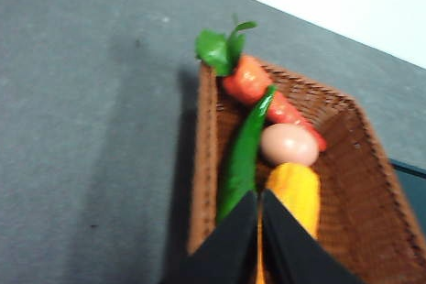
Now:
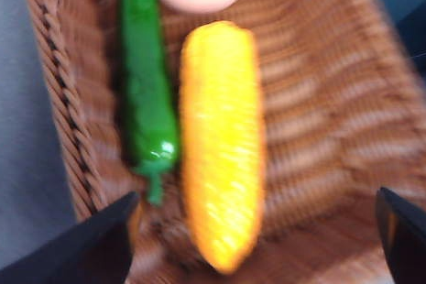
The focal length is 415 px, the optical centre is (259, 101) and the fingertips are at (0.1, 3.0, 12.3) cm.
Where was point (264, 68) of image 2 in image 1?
[321, 210]
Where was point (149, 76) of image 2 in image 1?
[245, 177]
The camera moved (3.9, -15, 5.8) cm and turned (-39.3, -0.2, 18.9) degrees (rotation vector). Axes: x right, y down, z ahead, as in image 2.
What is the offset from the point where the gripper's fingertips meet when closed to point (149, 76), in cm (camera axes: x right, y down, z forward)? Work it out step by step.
Same point in image 1: (245, 177)
Lens distortion: small
Corrected for the turn = (245, 177) rotated by (39.3, 0.2, -18.9) degrees = (221, -122)
Shift in y = -122 - 76 = -198 px
Pixels from centre = -122 - 101 = -223 px
Depth = (focal length · move down - pixels from centre · move ahead) / shift = (415 · (-15) - (-223) · 5.8) / (-198) = (-6225 - (-1293.4)) / (-198) = -4931.6 / (-198) = 24.9 cm
Right of the camera = (x - centre x) · depth / focal length = (149 - 259) · 24.9 / 415 = -6.6 cm
Down from the camera = (y - centre y) · depth / focal length = (76 - 101) · 24.9 / 415 = -1.5 cm
Offset = (right, down, depth) - fingertips = (-6.6, -1.5, 24.9) - (0.1, 3.0, 12.3) = (-6.7, -4.5, 12.6) cm
Between the fingers? no
